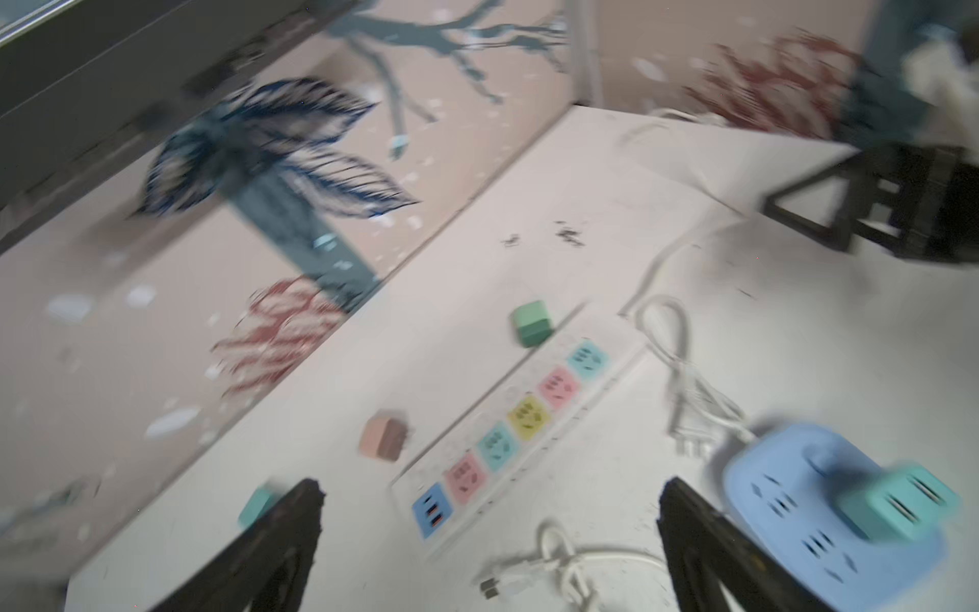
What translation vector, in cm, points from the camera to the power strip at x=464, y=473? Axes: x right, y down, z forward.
-2.3, 16.4, 34.5

